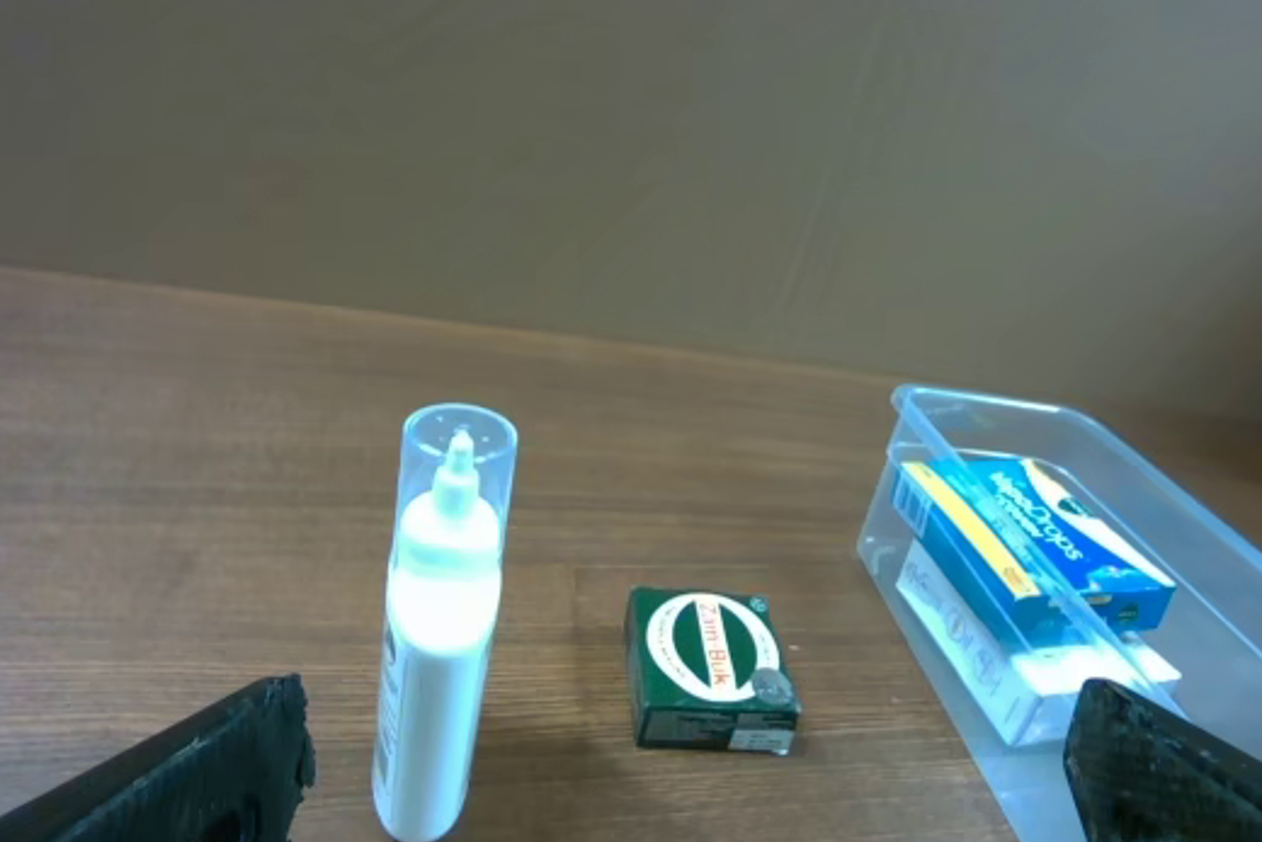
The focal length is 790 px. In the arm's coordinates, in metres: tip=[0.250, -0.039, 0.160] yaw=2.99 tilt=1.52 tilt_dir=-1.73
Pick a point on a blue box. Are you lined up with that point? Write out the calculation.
Blue box: pixel (1124, 586)
Going straight down, the gripper lands: below the image
Offset right in the image ≈ 0.206 m
Offset up in the image ≈ 0.198 m
Image right, in the arm's axes = (cos(yaw), sin(yaw)) = (cos(2.99), sin(2.99)) = (-0.989, 0.151)
Image up, in the arm's axes = (-sin(yaw), cos(yaw)) = (-0.151, -0.989)
Move = offset right · image right + offset up · image up = 0.206 · (-0.989, 0.151) + 0.198 · (-0.151, -0.989) = (-0.234, -0.165) m
Target = tip + move = (0.250, -0.039) + (-0.234, -0.165) = (0.016, -0.204) m
Length of the move = √((-0.234)² + (-0.165)²) = 0.286 m
Lined up (within 0.02 m)? 0.286 ≥ 0.02, so no
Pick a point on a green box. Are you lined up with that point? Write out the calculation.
Green box: pixel (717, 702)
Going straight down, the gripper lands: below the image
Offset right in the image ≈ 0.035 m
Offset up in the image ≈ 0.147 m
Image right, in the arm's axes = (cos(yaw), sin(yaw)) = (cos(2.99), sin(2.99)) = (-0.989, 0.151)
Image up, in the arm's axes = (-sin(yaw), cos(yaw)) = (-0.151, -0.989)
Move = offset right · image right + offset up · image up = 0.035 · (-0.989, 0.151) + 0.147 · (-0.151, -0.989) = (-0.057, -0.140) m
Target = tip + move = (0.250, -0.039) + (-0.057, -0.140) = (0.193, -0.179) m
Length of the move = √((-0.057)² + (-0.140)²) = 0.151 m
Lined up (within 0.02 m)? 0.151 ≥ 0.02, so no
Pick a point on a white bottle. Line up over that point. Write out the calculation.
White bottle: pixel (462, 440)
Going straight down, the gripper lands: below the image
Offset right in the image ≈ -0.055 m
Offset up in the image ≈ 0.110 m
Image right, in the arm's axes = (cos(yaw), sin(yaw)) = (cos(2.99), sin(2.99)) = (-0.989, 0.151)
Image up, in the arm's axes = (-sin(yaw), cos(yaw)) = (-0.151, -0.989)
Move = offset right · image right + offset up · image up = -0.055 · (-0.989, 0.151) + 0.110 · (-0.151, -0.989) = (0.038, -0.117) m
Target = tip + move = (0.250, -0.039) + (0.038, -0.117) = (0.288, -0.156) m
Length of the move = √(0.038² + (-0.117)²) = 0.123 m
Lined up before moving (within 0.02 m)? 0.123 ≥ 0.02, so no
